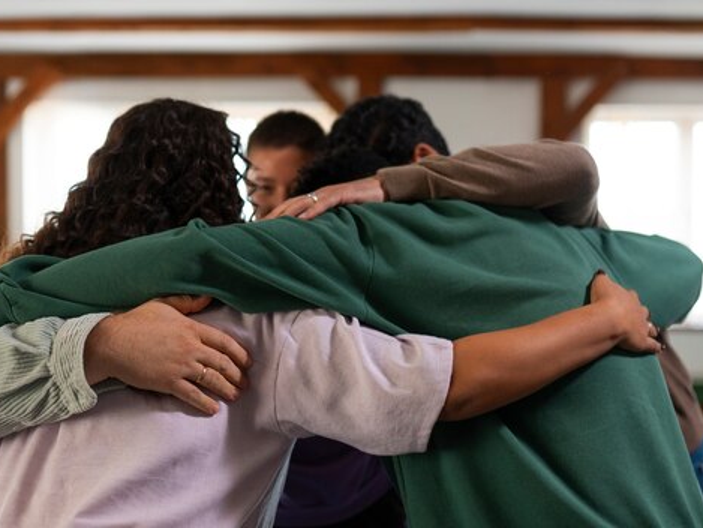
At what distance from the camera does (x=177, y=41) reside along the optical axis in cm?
622

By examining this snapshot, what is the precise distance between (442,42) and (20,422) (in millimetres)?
5638

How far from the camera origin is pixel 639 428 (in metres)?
1.15

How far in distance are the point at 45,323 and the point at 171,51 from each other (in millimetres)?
5814

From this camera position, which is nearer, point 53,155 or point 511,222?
point 511,222

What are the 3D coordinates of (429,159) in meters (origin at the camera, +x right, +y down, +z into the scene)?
(0.11, -0.15, 1.27)

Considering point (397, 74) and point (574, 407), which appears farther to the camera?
point (397, 74)

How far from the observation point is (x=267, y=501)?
3.86 ft

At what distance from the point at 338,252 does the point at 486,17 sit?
4.97 metres

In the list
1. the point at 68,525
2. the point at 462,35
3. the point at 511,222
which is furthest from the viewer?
the point at 462,35

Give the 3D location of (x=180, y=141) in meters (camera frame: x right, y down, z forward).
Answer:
(-0.23, -0.17, 1.24)

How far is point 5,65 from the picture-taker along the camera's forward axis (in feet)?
21.8

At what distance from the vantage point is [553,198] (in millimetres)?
1257

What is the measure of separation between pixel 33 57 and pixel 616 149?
4.36 metres

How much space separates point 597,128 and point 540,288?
19.5 feet

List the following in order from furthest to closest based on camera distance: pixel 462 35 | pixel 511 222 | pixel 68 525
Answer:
pixel 462 35
pixel 511 222
pixel 68 525

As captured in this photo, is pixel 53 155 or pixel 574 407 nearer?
pixel 574 407

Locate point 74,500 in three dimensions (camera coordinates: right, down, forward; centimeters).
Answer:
(-32, 27, 102)

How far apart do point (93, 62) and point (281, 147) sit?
4.86m

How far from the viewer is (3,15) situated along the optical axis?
5689 mm

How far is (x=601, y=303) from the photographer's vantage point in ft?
3.84

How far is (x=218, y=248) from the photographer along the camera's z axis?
105 centimetres

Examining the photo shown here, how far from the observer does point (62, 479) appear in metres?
1.03
